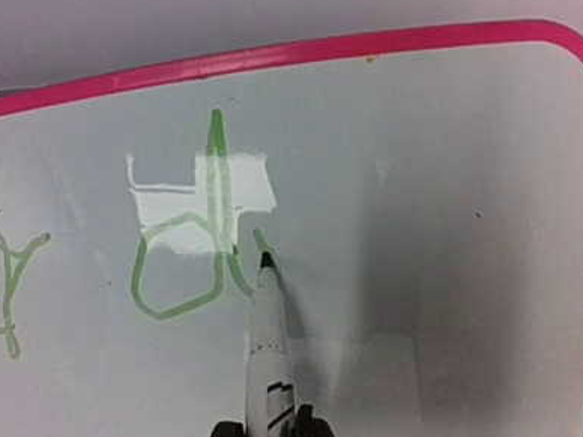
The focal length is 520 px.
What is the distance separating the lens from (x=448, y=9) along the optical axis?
460 millimetres

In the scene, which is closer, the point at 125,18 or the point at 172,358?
the point at 172,358

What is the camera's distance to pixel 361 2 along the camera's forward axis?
0.482m

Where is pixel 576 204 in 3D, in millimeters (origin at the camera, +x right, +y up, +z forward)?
(83, 3, 136)

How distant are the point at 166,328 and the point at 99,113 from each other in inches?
2.69

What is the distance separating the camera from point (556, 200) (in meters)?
0.136

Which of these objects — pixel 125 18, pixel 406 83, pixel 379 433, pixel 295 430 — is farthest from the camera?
pixel 125 18

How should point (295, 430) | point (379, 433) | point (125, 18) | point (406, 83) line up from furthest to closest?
point (125, 18) > point (379, 433) > point (406, 83) > point (295, 430)

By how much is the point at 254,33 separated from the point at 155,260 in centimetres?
45.3

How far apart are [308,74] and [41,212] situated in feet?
0.307

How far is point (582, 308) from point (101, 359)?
15.4 centimetres

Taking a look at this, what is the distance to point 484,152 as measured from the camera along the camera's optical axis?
136 mm

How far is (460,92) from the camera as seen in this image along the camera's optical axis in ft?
0.435

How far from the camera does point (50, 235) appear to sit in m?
0.152

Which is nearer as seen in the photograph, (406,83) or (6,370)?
(406,83)

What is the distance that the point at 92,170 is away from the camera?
147 millimetres

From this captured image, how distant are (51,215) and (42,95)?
0.038 meters

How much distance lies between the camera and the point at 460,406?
15.1 cm

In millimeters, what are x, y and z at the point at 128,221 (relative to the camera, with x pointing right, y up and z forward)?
(-49, -1, 149)

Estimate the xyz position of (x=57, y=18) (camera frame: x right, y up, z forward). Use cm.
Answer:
(-30.7, 26.0, 59.7)

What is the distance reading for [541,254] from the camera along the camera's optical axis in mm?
140

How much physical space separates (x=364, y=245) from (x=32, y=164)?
0.105 m

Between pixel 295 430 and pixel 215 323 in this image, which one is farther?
pixel 215 323
